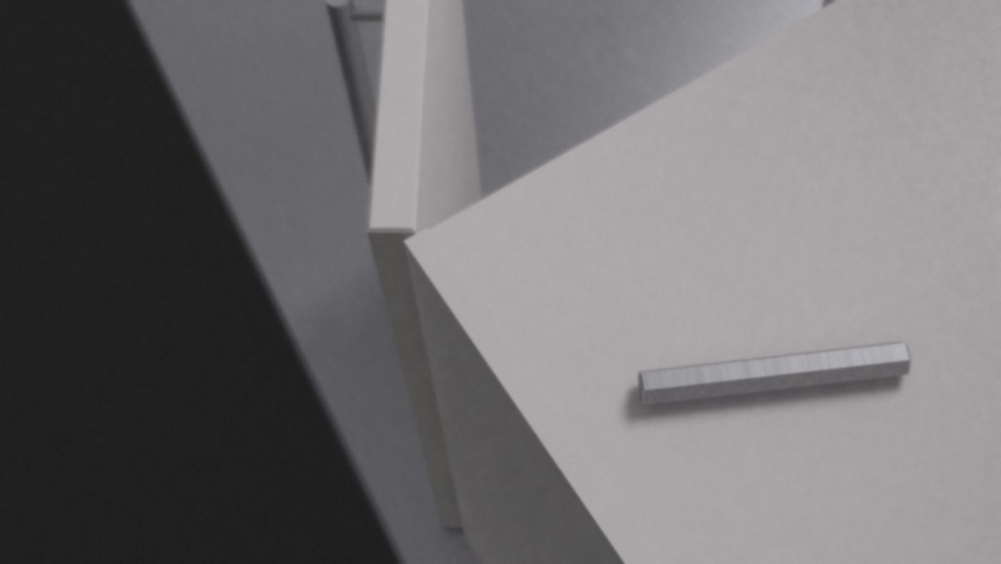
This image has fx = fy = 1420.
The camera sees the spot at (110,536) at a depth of 132 centimeters.
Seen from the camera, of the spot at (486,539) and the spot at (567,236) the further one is the spot at (486,539).
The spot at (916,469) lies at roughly 37 centimeters from the camera.
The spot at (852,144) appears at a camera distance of 41 centimeters.
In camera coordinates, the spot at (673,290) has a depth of 39 centimeters.
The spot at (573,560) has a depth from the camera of 43 centimeters.
